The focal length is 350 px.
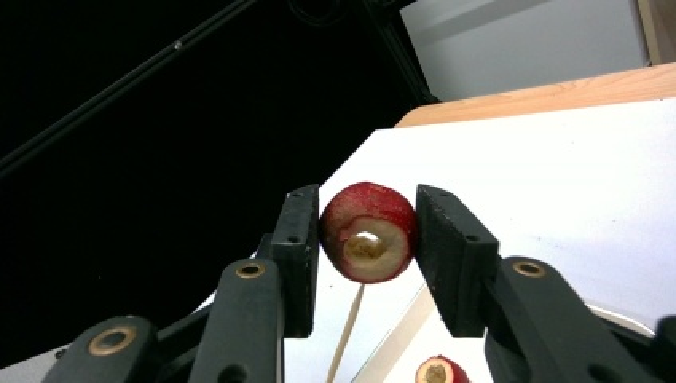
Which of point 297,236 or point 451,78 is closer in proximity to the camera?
point 297,236

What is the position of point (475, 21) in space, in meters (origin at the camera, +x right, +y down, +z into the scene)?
(0.580, -0.709, 1.443)

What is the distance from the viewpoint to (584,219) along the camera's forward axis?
0.835 feet

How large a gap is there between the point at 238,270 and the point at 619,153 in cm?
33.0

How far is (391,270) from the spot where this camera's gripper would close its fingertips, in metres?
0.025

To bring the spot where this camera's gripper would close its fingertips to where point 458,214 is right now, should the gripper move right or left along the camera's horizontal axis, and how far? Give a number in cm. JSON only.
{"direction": "right", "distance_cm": 2.0}

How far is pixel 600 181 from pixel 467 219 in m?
0.262

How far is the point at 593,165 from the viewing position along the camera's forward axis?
287mm

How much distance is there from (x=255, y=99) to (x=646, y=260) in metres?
1.212

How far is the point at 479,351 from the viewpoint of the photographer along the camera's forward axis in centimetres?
22.4

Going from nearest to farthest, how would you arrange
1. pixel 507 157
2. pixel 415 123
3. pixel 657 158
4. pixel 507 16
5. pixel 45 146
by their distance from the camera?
1. pixel 657 158
2. pixel 507 157
3. pixel 415 123
4. pixel 45 146
5. pixel 507 16

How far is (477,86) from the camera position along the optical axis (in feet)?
5.349

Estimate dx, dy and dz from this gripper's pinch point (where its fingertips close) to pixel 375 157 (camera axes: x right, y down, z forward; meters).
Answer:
(0.052, -0.061, 0.447)

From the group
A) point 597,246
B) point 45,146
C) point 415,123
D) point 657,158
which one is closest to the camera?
point 597,246

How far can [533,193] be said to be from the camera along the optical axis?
303 mm

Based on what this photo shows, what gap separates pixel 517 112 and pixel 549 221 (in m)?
0.220

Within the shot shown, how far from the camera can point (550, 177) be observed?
0.305 m

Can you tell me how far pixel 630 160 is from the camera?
270 millimetres

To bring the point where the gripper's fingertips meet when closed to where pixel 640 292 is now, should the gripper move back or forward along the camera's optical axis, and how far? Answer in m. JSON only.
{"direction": "forward", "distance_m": 0.086}

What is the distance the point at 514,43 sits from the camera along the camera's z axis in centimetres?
140.8

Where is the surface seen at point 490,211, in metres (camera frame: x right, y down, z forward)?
(0.141, 0.019, 0.318)

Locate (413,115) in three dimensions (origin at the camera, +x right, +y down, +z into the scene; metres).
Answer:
(0.140, -0.138, 0.636)

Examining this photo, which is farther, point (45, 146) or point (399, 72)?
point (399, 72)

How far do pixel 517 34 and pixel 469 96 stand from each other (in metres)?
0.354

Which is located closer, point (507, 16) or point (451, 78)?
point (507, 16)

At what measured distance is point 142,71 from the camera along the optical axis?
1.047 m

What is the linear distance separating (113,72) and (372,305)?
108.4 centimetres
